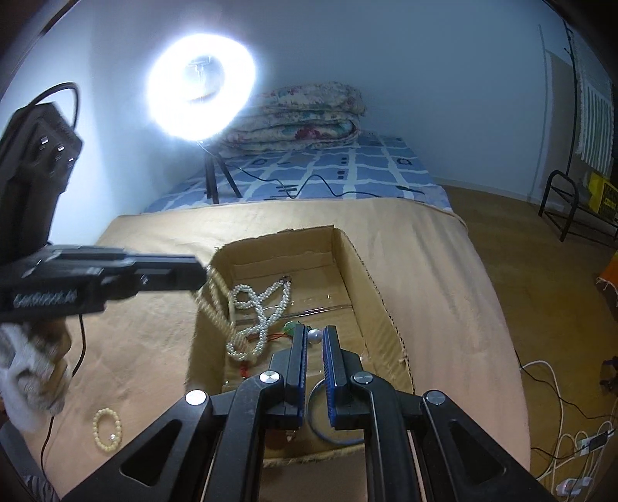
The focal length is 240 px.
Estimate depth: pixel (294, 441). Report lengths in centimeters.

About 17.0 cm.

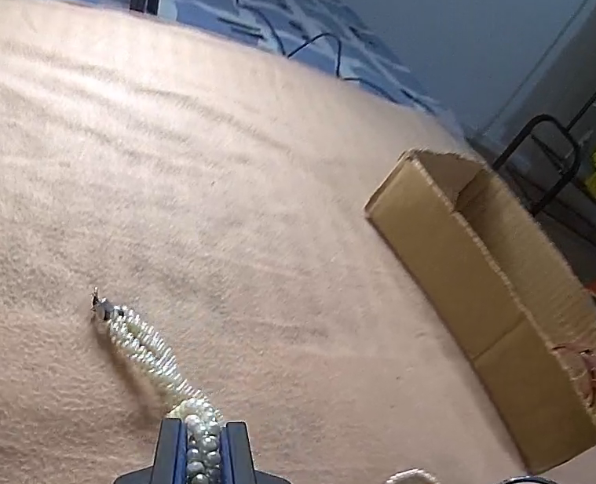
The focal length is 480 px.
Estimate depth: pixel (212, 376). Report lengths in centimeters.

About 21.8 cm.

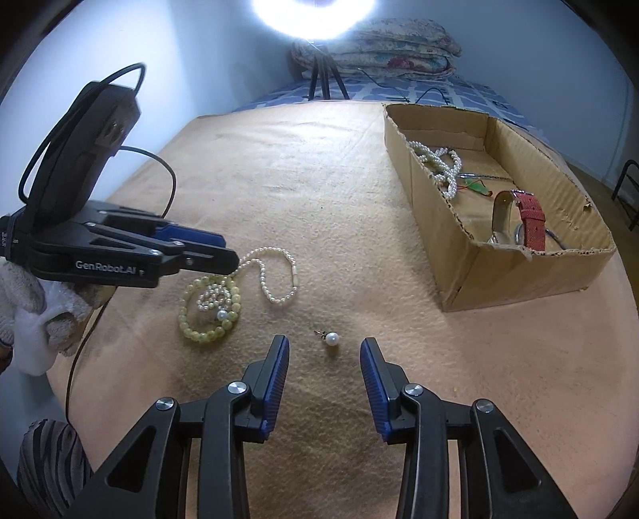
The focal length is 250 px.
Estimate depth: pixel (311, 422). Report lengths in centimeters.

About 12.4 cm.

